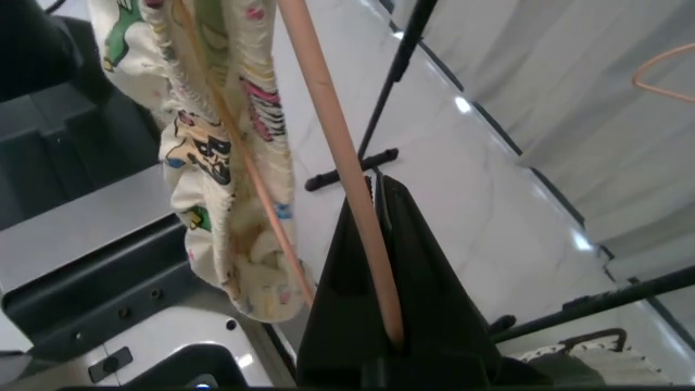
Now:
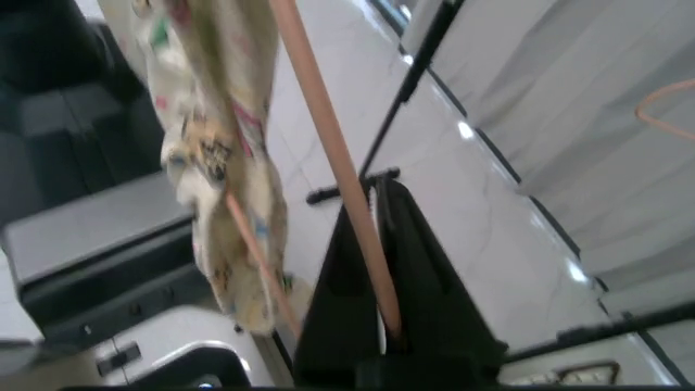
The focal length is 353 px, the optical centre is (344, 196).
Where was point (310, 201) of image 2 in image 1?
[309, 188]
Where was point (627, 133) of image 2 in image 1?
[627, 97]
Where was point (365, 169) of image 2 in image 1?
[363, 152]
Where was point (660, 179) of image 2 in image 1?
[663, 142]
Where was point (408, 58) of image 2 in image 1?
[400, 34]
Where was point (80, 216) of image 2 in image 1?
[59, 223]
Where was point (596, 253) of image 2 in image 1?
[600, 221]
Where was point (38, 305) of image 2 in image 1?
[22, 316]
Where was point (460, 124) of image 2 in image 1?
[457, 99]
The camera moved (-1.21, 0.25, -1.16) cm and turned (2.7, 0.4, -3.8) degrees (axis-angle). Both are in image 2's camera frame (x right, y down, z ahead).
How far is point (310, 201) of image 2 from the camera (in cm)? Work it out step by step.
Match in image 1: (309, 188)
Lens distortion: small
Corrected for the turn = (309, 188) rotated by (-2.7, -0.4, 3.8) degrees = (307, 202)
Shift in x = 307 - 310 = -3 px, too small to triangulate
Depth by eye: about 125.6 cm
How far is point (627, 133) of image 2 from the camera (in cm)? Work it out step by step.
Match in image 1: (627, 97)
Lens distortion: small
Corrected for the turn = (627, 97) rotated by (-2.7, -0.4, 3.8) degrees = (625, 134)
Shift in x = 625 - 627 = -2 px, too small to triangulate
Depth by eye: about 119.4 cm
